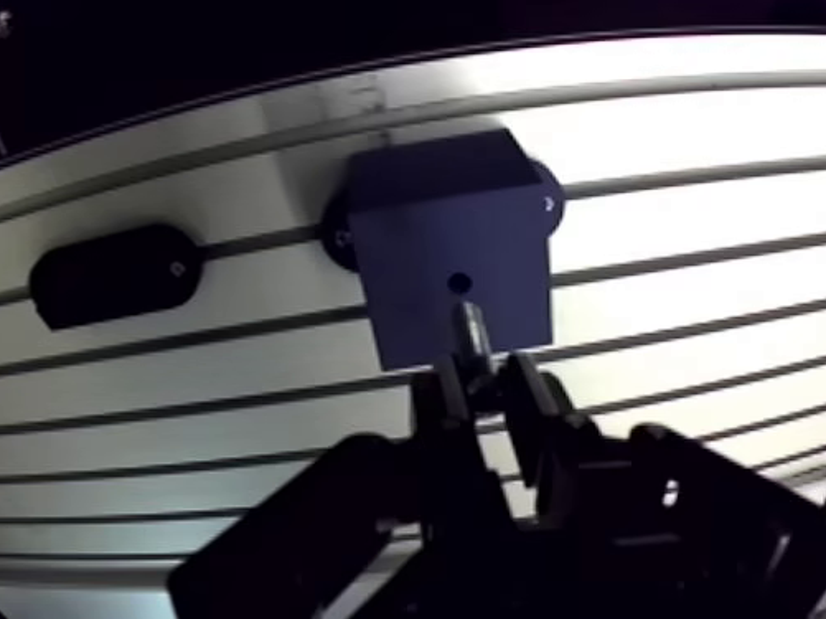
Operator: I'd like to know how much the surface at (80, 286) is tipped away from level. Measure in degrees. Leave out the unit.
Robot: 21
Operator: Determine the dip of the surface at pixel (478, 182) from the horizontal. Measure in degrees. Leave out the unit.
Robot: 88
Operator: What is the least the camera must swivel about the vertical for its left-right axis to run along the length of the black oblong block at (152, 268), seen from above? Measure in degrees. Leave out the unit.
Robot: 8
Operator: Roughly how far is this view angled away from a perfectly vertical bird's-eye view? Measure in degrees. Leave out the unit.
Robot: 33
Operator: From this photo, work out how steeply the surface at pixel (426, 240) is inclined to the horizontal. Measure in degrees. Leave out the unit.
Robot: 1
